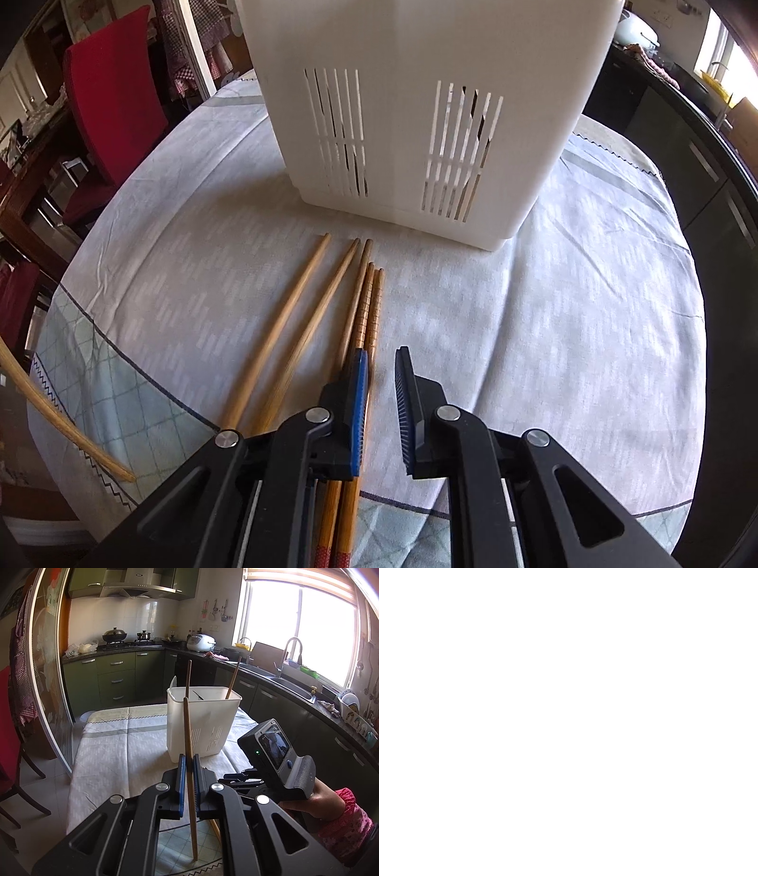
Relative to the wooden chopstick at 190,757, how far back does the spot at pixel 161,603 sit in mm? 1579 mm
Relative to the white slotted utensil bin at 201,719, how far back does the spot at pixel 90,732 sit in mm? 89 mm
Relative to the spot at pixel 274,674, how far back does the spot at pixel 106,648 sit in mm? 263 mm
